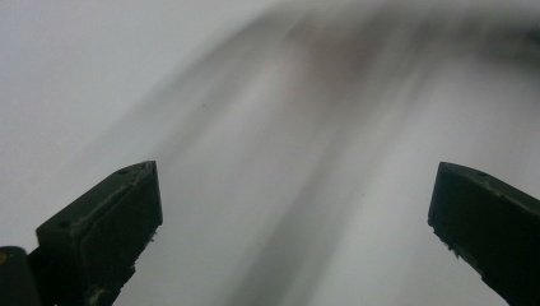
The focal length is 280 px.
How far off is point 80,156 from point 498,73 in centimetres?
33.1

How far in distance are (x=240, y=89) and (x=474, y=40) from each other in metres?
0.22

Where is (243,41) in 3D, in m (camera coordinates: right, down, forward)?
(-0.022, -0.094, 0.231)

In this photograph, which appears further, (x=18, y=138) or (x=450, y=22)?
(x=450, y=22)

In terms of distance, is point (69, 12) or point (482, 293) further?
point (69, 12)

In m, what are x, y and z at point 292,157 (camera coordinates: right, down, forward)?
(0.015, 0.003, 0.189)

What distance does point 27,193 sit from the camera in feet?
0.55

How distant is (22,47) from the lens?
0.21m

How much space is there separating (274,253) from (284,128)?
8.5 cm

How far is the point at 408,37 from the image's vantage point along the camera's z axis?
246 millimetres

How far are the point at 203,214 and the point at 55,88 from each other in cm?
14.7

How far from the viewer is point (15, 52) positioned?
211 millimetres

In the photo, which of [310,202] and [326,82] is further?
[326,82]

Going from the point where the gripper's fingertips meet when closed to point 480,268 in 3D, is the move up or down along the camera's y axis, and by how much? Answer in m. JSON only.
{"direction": "down", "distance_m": 0.023}

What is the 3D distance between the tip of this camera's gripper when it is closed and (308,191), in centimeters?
7.0

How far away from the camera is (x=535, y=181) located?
0.631 ft

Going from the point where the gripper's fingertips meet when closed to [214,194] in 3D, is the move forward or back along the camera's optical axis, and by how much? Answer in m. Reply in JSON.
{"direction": "forward", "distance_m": 0.061}

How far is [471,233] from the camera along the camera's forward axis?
0.245ft

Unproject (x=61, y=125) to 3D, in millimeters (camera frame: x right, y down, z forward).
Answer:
(-143, -19, 188)

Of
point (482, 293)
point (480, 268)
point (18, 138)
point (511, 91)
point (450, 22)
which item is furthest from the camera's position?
point (450, 22)

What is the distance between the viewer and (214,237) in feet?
0.54

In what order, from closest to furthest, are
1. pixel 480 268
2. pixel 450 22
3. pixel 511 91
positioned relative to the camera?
pixel 480 268
pixel 511 91
pixel 450 22

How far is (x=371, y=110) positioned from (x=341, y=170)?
0.06m

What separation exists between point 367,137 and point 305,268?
3.98 inches

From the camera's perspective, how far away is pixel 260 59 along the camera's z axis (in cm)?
22.4

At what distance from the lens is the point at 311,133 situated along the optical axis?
0.20 metres

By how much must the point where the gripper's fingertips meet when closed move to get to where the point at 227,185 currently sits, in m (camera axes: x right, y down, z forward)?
(-0.037, 0.013, 0.064)
